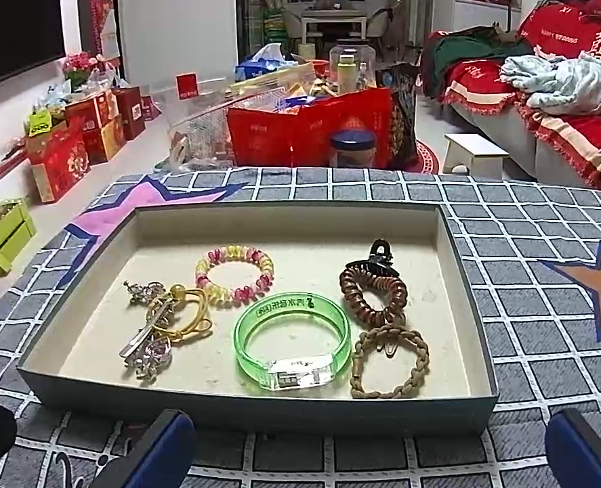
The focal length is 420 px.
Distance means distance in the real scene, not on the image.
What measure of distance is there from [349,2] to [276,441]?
5.914 meters

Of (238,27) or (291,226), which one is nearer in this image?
(291,226)

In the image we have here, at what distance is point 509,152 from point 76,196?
219.0cm

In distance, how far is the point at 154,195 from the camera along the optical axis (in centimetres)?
49.6

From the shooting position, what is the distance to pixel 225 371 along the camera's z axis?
0.252m

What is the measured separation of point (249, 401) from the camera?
19.5 centimetres

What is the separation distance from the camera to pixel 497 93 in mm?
1734

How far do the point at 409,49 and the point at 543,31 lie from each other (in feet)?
10.543

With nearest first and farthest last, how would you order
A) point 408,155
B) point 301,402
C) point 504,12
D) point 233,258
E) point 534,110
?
1. point 301,402
2. point 233,258
3. point 408,155
4. point 534,110
5. point 504,12

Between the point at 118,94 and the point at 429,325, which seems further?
the point at 118,94

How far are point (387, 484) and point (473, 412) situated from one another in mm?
58

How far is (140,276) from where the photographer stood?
1.154ft

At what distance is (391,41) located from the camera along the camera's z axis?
205.12 inches

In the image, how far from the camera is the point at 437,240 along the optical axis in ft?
1.160

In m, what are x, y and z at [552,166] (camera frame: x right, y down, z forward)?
(0.902, -0.314, 1.309)

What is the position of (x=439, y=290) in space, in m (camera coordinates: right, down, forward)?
(0.106, 0.035, 0.307)

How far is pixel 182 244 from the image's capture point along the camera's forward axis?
38.9 cm

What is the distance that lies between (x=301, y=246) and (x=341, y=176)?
16.4 centimetres

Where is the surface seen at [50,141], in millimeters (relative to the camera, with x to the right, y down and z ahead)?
(-1387, -596, 1949)

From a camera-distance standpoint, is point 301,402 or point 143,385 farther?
point 143,385

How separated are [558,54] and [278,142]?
2.240m

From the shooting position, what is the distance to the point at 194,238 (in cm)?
39.2

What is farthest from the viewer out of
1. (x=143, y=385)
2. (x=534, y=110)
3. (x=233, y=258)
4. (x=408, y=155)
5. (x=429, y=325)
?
(x=534, y=110)
